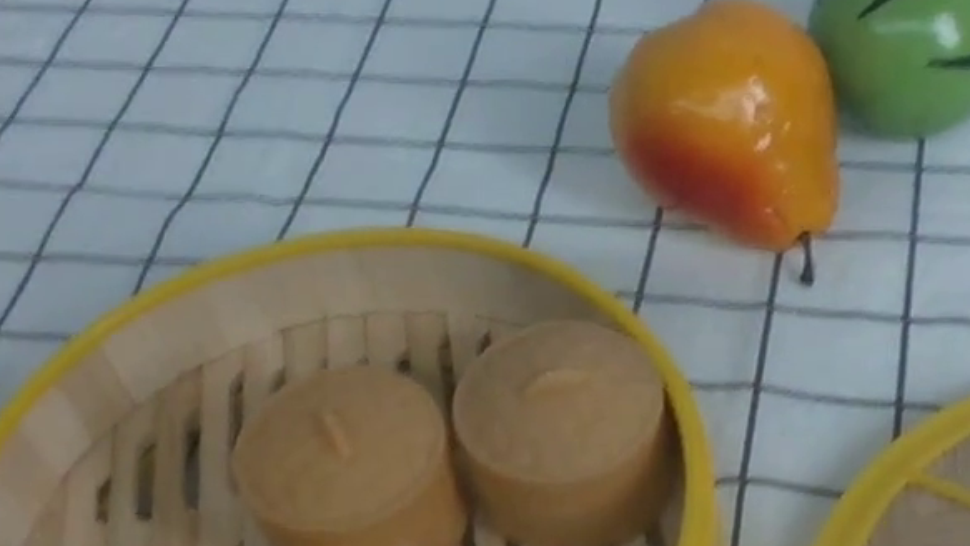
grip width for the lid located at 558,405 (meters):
0.060
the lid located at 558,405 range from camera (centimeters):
43.5
